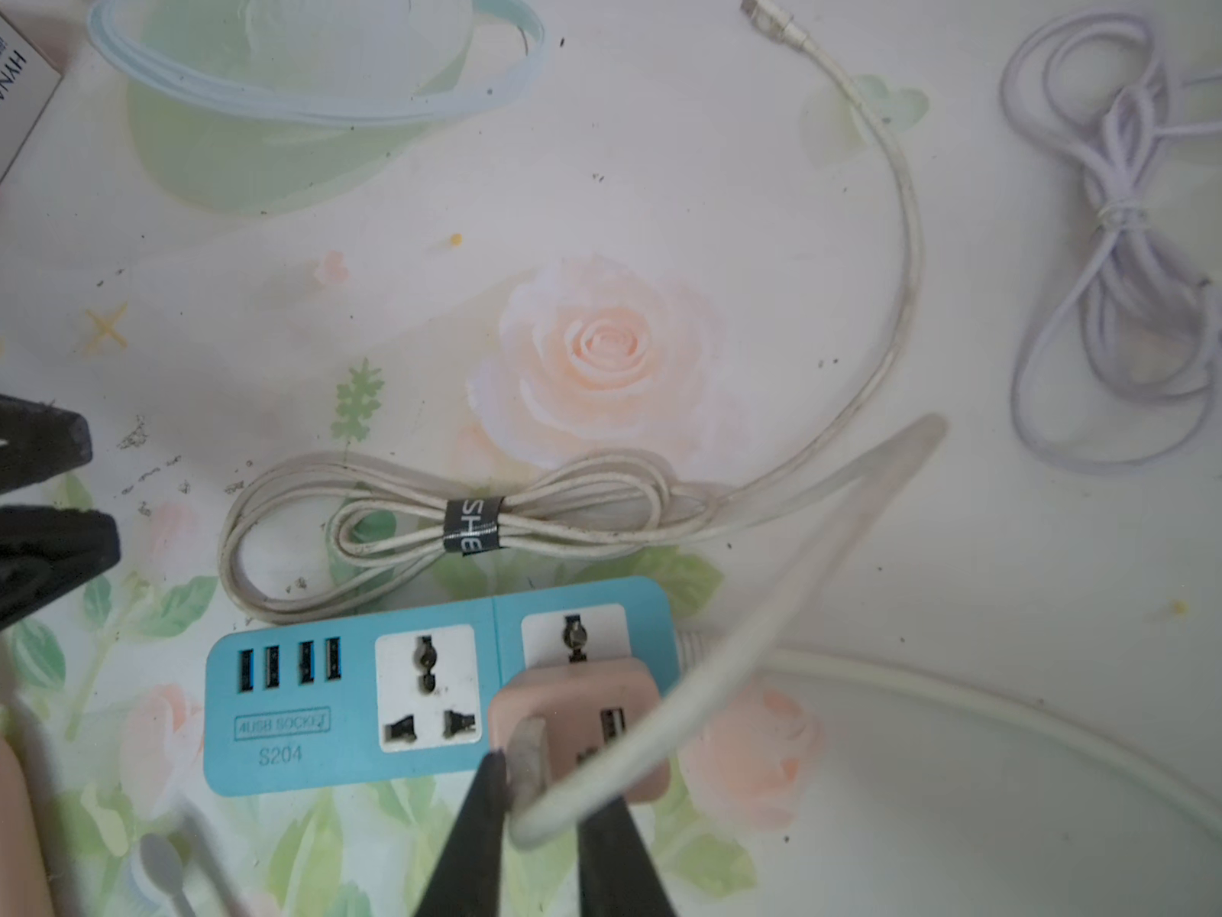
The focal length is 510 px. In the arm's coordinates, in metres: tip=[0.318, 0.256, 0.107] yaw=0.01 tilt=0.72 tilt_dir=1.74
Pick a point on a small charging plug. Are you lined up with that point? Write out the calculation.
Small charging plug: pixel (593, 698)
Spot straight below the gripper: (545, 772)
Offset right in the picture ~ 0.008 m
Offset up in the picture ~ 0.010 m
Picture right, in the arm's axes = (cos(yaw), sin(yaw)) = (cos(0.01), sin(0.01)) = (1.000, 0.010)
Picture up, in the arm's axes = (-sin(yaw), cos(yaw)) = (-0.010, 1.000)
Move = offset right * picture right + offset up * picture up = 0.008 * (1.000, 0.010) + 0.010 * (-0.010, 1.000) = (0.008, 0.010) m
Goal = tip + move = (0.318, 0.256) + (0.008, 0.010) = (0.326, 0.266) m
Distance to move = sqrt(0.008**2 + 0.010**2) = 0.013 m
Lined up (within 0.02 m)? 0.013 < 0.02, so yes
